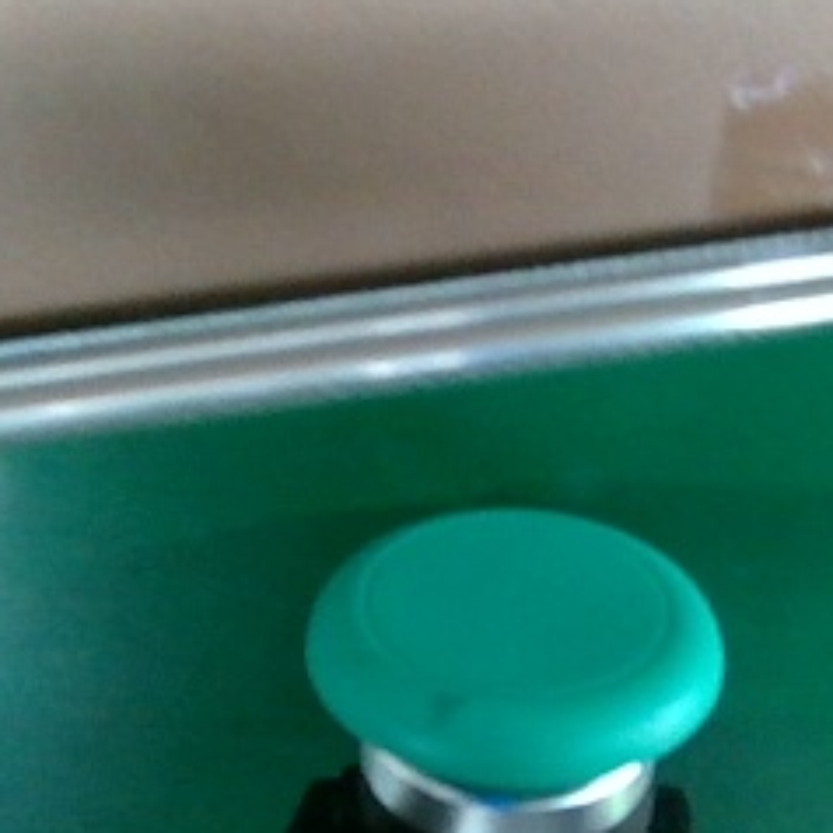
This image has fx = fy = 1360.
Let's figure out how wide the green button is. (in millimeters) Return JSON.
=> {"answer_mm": 40}
